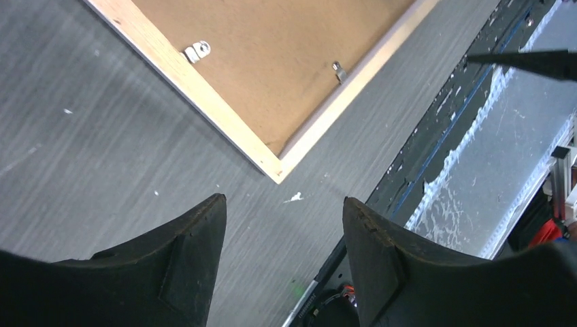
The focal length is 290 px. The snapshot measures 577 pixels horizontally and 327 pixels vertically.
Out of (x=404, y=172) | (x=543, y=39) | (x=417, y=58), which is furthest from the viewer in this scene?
(x=543, y=39)

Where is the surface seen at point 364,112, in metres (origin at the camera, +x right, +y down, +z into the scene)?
(0.077, -0.054, 0.295)

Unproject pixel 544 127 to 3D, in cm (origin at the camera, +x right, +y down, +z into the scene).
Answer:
(52.9, -7.9, 59.9)

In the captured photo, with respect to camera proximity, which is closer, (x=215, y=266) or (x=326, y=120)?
(x=215, y=266)

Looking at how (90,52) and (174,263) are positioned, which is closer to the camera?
(174,263)

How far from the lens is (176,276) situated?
0.275 feet

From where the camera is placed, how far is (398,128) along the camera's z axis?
336 millimetres

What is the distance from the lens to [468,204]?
1.694ft

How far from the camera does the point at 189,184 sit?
0.22 meters

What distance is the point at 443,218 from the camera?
1.572 ft

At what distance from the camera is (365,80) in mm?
253

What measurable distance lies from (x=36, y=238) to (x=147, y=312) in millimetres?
163

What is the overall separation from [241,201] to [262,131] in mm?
65

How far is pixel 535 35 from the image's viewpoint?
43.4 cm

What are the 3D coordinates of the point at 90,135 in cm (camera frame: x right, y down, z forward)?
(-11.7, -1.8, 17.3)

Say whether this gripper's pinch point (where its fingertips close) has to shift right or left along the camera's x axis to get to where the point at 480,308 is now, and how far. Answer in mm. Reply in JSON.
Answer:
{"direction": "right", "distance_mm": 34}

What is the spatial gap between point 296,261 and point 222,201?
20.3cm

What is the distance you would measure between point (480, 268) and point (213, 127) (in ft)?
0.64

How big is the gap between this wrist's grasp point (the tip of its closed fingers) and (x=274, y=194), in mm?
119

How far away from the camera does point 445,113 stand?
0.38 metres

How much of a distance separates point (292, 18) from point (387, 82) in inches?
5.21

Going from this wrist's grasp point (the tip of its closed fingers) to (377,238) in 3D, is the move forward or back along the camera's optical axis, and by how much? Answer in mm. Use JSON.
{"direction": "back", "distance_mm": 58}

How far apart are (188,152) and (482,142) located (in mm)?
456

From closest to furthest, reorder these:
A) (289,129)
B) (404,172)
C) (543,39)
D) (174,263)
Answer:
(174,263) < (289,129) < (404,172) < (543,39)

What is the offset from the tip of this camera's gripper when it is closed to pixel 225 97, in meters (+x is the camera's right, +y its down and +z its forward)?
(-0.040, -0.064, 0.051)

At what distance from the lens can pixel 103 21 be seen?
158mm
